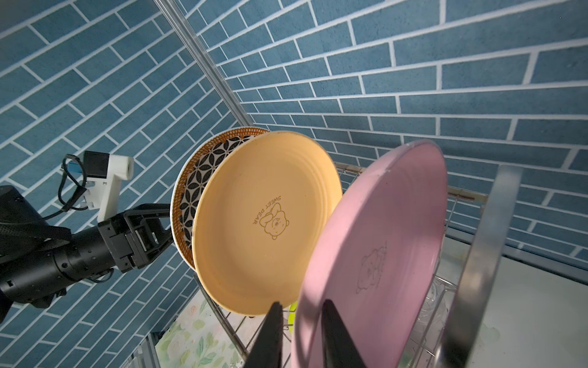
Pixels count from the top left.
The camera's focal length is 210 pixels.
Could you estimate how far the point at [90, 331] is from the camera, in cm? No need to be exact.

60

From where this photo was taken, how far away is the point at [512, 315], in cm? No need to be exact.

38

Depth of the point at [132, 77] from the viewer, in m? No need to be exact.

0.54

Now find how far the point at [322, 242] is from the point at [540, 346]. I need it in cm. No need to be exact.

51

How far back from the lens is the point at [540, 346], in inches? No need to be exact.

13

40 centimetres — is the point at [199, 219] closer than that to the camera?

Yes

